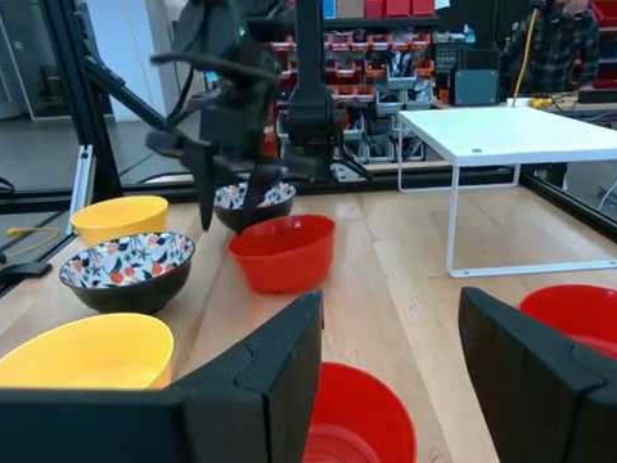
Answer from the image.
left-right and up-down from the gripper axis to the red bowl seen at column 612, row 320 (m; use signs: + is right and down):
[0.20, 0.13]
forward distance from the jaw tips along the gripper's axis to the red bowl seen at column 612, row 320 (m):
0.19
